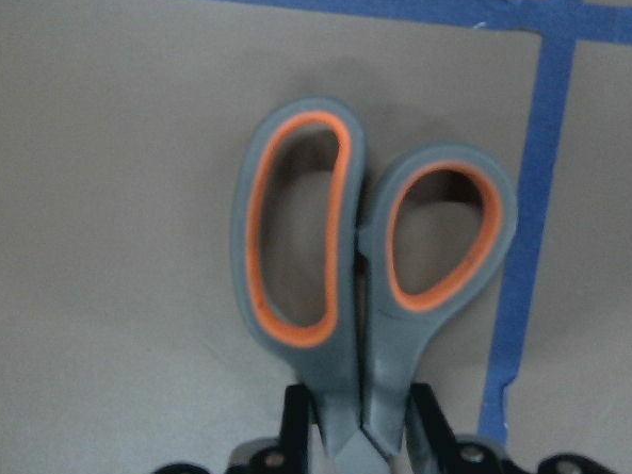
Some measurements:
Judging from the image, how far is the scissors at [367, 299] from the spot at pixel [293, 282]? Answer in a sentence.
The 3D distance between the scissors at [367, 299] and the spot at pixel [293, 282] comes to 0.025m.
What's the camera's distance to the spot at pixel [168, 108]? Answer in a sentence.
The estimated depth of the spot at pixel [168, 108] from the camera is 0.148m.
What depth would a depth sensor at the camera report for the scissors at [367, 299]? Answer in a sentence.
The estimated depth of the scissors at [367, 299] from the camera is 0.142m.
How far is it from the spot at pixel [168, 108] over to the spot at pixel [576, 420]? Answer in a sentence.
The direct distance between the spot at pixel [168, 108] and the spot at pixel [576, 420] works out to 0.160m.
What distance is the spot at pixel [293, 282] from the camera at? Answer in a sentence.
The z-distance from the camera to the spot at pixel [293, 282] is 0.154m.
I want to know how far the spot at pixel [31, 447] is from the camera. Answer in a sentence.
Looking through the camera, the spot at pixel [31, 447] is about 0.165m away.
